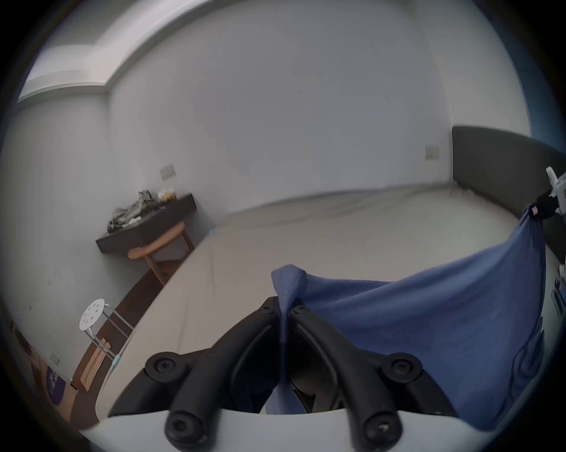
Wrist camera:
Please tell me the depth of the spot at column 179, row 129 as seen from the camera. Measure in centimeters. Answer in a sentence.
The z-distance from the camera to the spot at column 179, row 129 is 101.0 cm.
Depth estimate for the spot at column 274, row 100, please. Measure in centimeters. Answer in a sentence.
The range from the camera to the spot at column 274, row 100 is 90.2 cm.
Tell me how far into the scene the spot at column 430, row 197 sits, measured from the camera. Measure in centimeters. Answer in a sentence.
The spot at column 430, row 197 lies at roughly 80.1 cm from the camera.
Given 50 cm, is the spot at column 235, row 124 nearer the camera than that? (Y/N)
N.
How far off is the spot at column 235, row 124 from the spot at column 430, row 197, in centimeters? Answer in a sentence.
Measured in 3D, the distance from the spot at column 430, row 197 to the spot at column 235, row 124 is 139.9 cm.
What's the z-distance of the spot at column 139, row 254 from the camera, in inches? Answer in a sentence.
The range from the camera to the spot at column 139, row 254 is 27.9 in.
